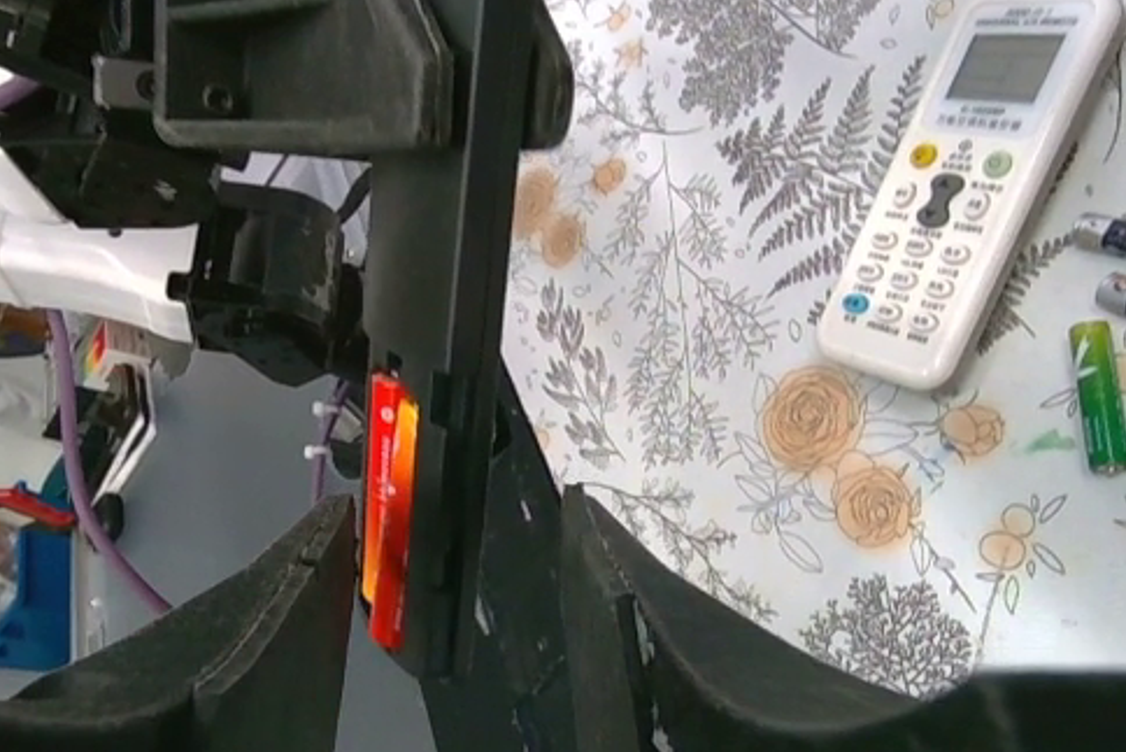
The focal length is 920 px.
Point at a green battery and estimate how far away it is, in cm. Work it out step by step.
Pixel: (1103, 415)
Endpoints: (1092, 323), (1112, 473)
Span in pixels = sqrt((1112 - 1092)^2 + (473 - 323)^2) = 151 px
True span ≈ 4.3 cm
Distance = focal length * true span / span in pixels = 920 * 4.3 / 151 = 26.2 cm
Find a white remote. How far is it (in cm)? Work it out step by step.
Pixel: (1015, 77)
Endpoints: (900, 144), (1036, 206)
Span in pixels = sqrt((1036 - 900)^2 + (206 - 144)^2) = 149 px
True span ≈ 4.9 cm
Distance = focal length * true span / span in pixels = 920 * 4.9 / 149 = 30.3 cm
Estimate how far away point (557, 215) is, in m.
0.473
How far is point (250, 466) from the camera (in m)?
0.669
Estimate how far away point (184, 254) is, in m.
0.420
